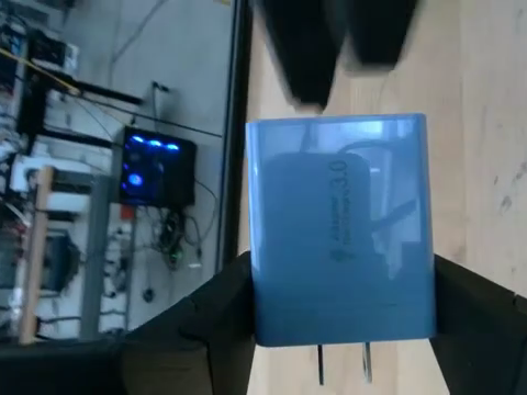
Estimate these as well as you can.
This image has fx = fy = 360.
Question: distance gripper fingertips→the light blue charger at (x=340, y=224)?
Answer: It measures 2.7 cm.

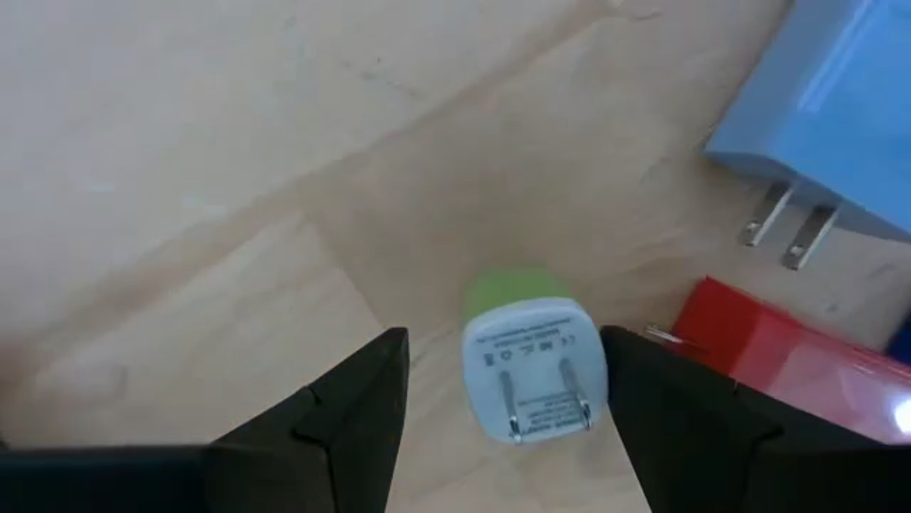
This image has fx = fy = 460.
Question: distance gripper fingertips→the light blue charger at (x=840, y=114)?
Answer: It measures 8.7 cm.

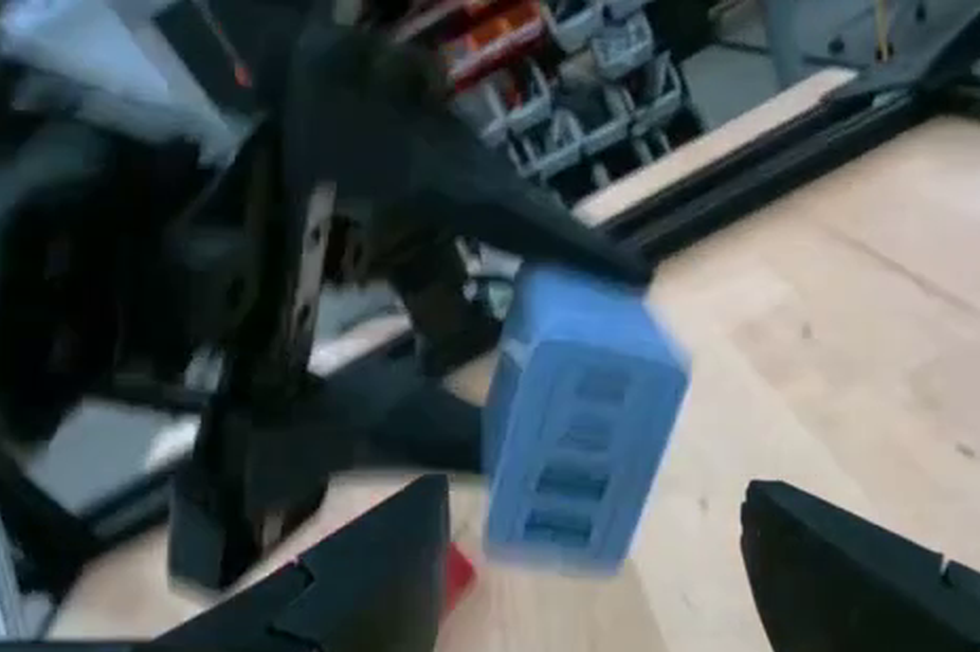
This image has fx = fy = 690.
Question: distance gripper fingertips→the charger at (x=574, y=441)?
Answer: It measures 1.3 cm.

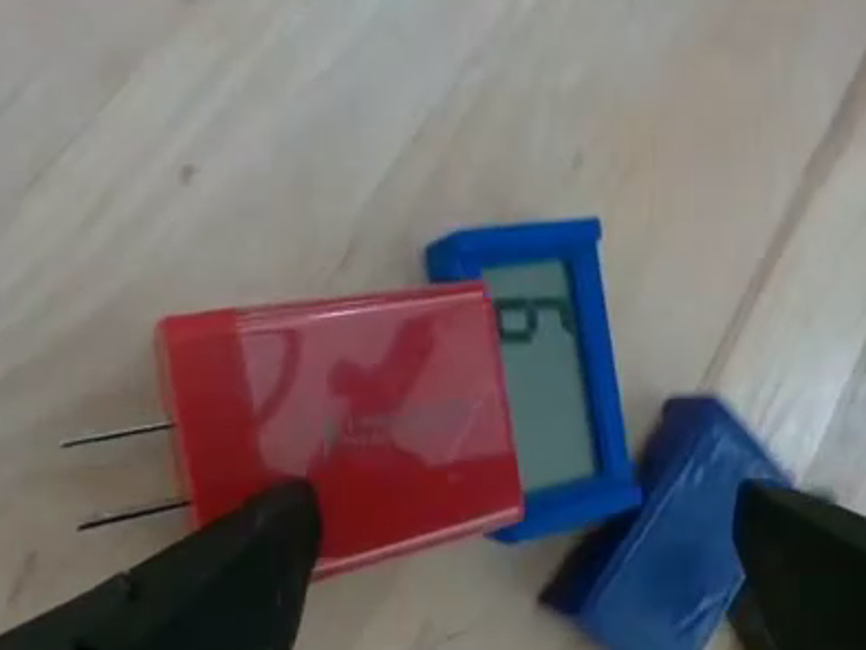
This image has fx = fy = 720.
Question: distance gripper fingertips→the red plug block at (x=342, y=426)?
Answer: It measures 3.0 cm.

